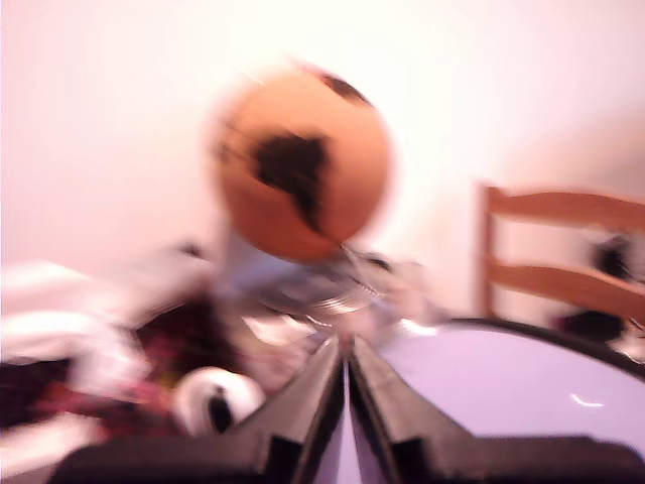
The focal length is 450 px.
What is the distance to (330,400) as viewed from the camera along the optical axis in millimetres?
99

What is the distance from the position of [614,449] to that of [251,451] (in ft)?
0.14

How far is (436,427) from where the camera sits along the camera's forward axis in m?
0.08

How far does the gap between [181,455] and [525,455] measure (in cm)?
4.1

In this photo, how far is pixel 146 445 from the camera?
58mm

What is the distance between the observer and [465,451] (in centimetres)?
5.5

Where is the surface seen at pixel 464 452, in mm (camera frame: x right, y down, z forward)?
(17, 25, 55)

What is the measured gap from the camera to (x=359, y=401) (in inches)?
4.05

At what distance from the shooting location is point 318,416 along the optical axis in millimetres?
87

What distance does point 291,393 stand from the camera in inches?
3.73

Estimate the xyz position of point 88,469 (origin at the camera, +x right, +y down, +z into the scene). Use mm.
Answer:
(-28, 27, 54)

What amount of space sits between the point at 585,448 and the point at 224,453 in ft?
0.14

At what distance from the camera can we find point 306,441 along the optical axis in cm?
7.8

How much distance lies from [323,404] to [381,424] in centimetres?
1.4

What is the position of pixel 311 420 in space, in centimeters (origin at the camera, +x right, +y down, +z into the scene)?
(-0.3, 3.3, 8.4)

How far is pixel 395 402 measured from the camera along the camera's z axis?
89 mm
